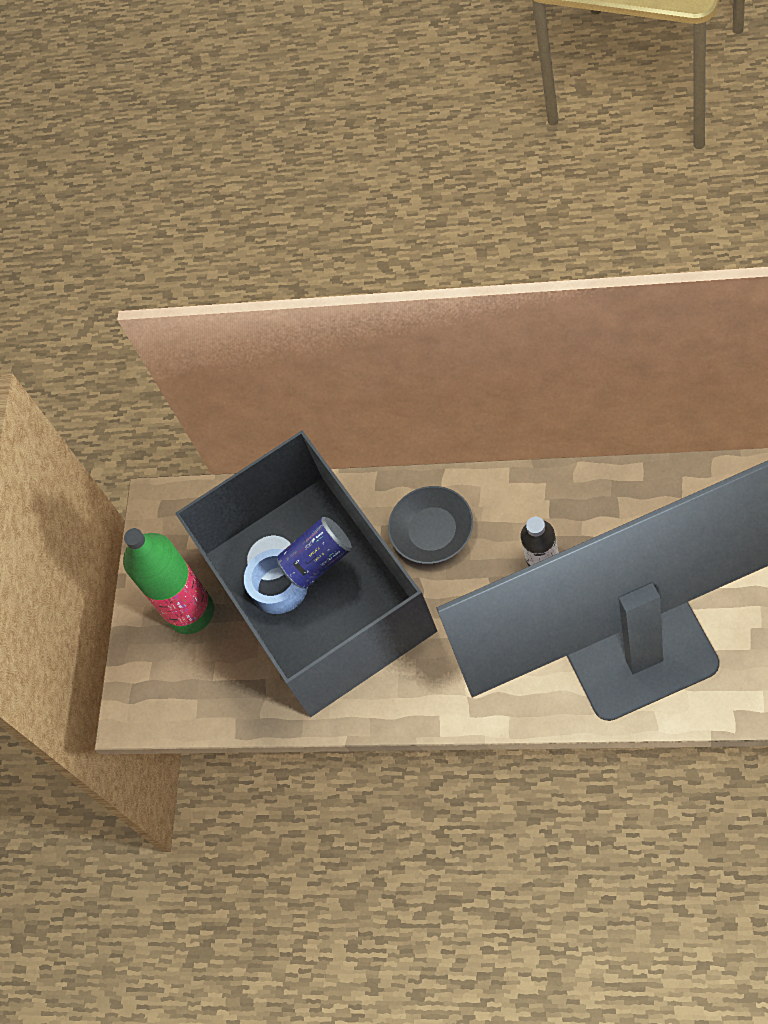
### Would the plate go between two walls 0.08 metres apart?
Nope

